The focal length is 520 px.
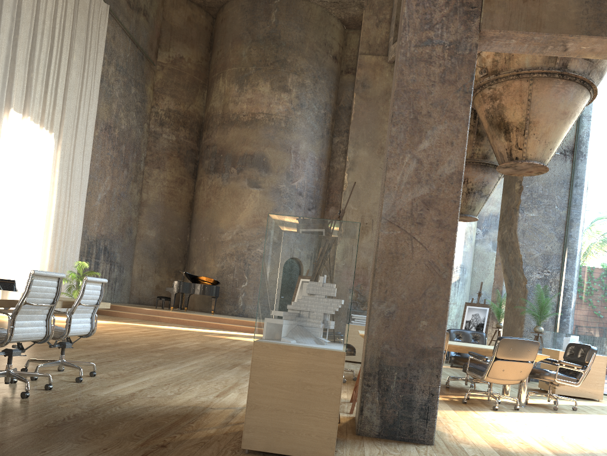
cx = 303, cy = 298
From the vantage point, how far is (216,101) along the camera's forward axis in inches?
740

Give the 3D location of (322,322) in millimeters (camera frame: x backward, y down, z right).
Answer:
(-31791, 1435, 1140)

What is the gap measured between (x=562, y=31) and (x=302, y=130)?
14892mm

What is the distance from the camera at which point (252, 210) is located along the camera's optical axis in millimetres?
17944

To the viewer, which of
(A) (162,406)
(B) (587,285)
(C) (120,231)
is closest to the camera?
(A) (162,406)

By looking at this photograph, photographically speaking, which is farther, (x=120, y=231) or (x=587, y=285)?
(x=587, y=285)

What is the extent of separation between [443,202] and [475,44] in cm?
129

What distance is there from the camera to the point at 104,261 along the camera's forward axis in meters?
16.4

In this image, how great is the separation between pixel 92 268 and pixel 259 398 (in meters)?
13.9

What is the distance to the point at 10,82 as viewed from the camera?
11.0m

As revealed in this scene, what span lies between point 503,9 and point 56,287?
433 centimetres

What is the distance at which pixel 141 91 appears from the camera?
17663 mm

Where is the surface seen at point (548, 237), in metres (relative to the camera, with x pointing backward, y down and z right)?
(-10.30, -1.20, 4.84)

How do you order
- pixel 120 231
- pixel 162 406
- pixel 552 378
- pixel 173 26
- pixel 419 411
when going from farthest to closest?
pixel 173 26 > pixel 120 231 > pixel 552 378 > pixel 162 406 > pixel 419 411

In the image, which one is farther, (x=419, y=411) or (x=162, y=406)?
(x=162, y=406)

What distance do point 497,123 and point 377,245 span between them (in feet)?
18.3

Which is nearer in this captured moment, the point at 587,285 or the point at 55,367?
the point at 55,367

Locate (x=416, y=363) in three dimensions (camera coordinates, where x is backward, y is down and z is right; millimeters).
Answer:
(-4142, 517, 898)

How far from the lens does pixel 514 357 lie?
6140 millimetres

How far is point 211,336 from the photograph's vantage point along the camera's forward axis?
12216 millimetres

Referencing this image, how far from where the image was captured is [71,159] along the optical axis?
13.6m

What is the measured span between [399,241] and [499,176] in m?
10.0

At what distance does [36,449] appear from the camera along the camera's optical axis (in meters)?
2.96
